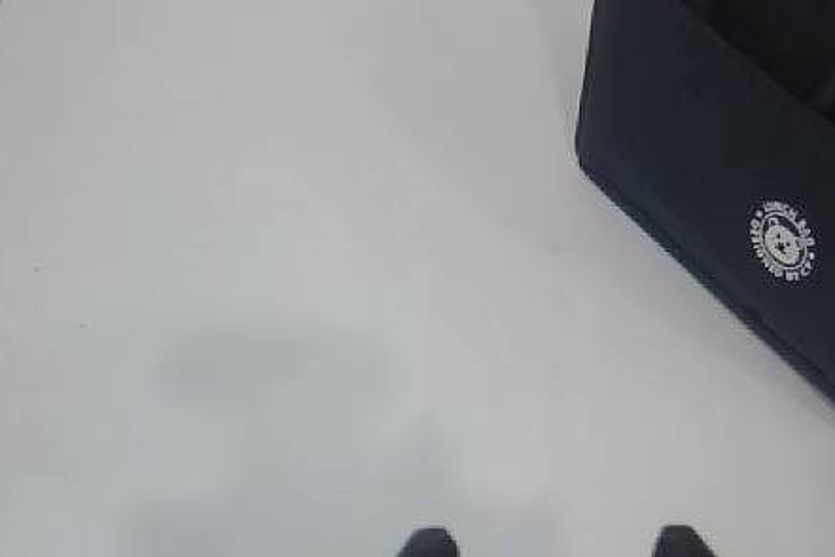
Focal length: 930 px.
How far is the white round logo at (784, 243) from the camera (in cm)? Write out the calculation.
True size: about 2.7 cm
Edges: (764, 203), (801, 278)
Size in pixels = sqrt((801 - 764)^2 + (278 - 203)^2) = 84 px
Distance = focal length * true size / size in pixels = 930 * 2.7 / 84 = 29.9 cm
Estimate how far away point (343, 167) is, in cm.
40.3
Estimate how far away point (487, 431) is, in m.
0.318
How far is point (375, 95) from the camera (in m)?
0.435
